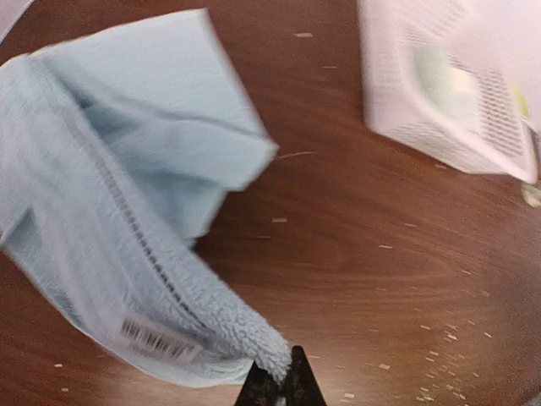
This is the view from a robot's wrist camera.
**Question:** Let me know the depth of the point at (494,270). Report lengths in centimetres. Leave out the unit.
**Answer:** 35.5

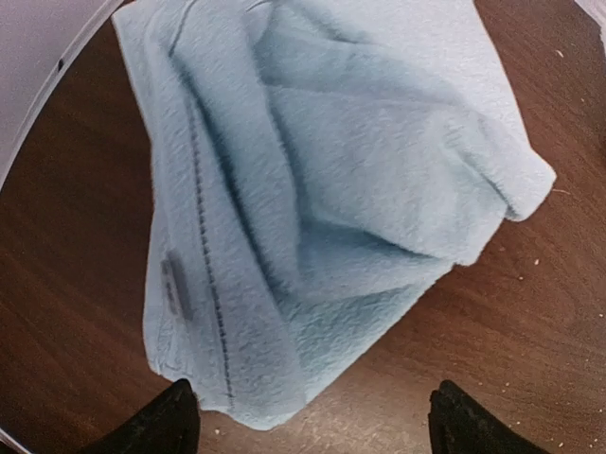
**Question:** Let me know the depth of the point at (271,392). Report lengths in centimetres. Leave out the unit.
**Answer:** 13.0

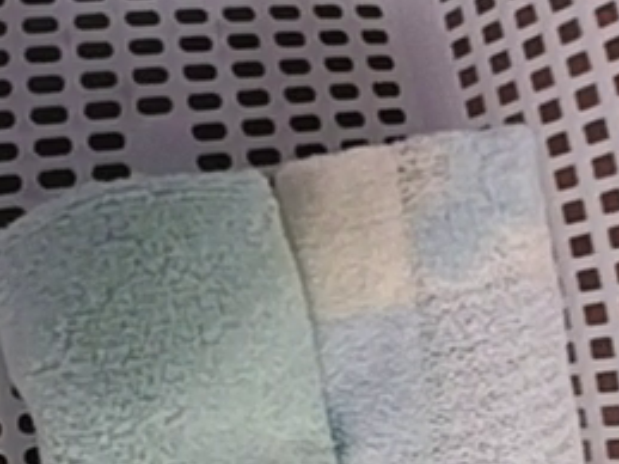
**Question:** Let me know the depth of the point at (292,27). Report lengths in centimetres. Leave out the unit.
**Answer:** 25.2

